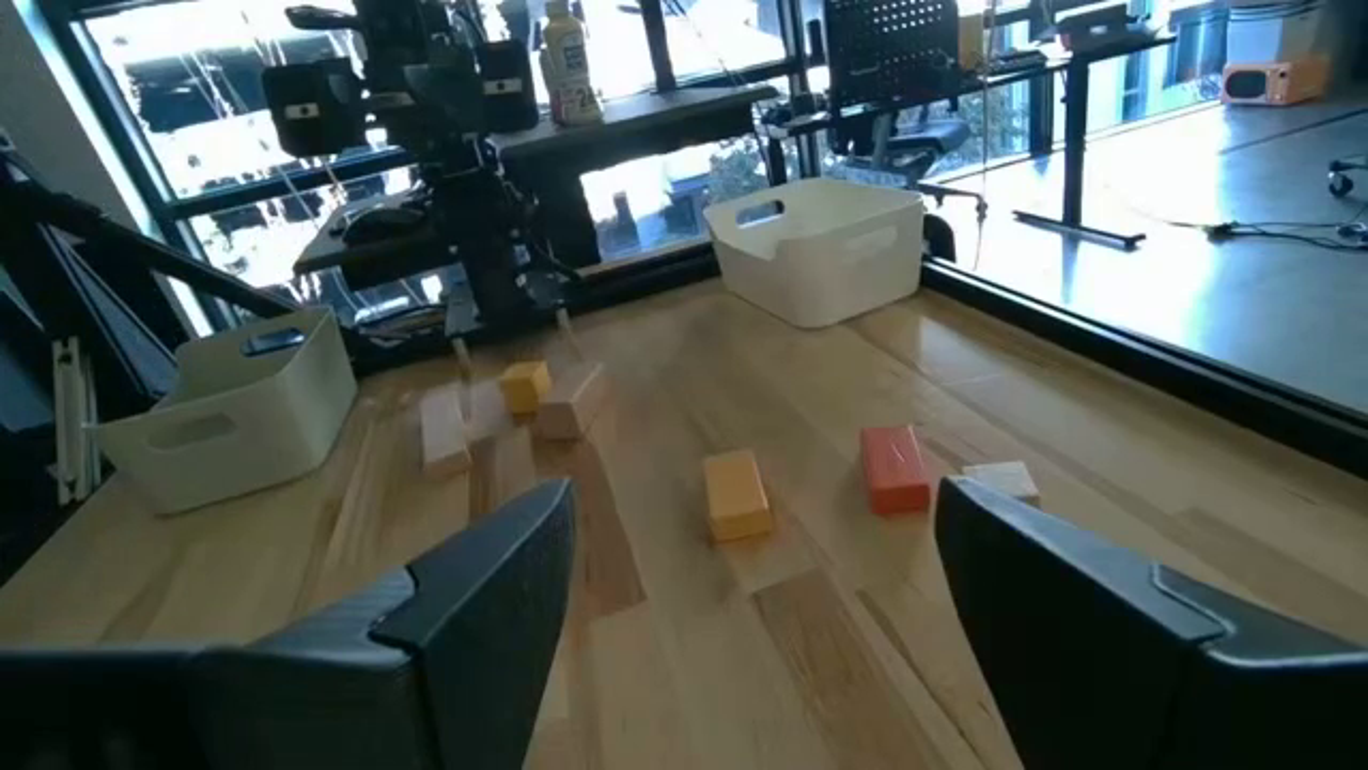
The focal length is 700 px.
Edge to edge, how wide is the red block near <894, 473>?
28 mm
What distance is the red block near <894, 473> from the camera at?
358 mm
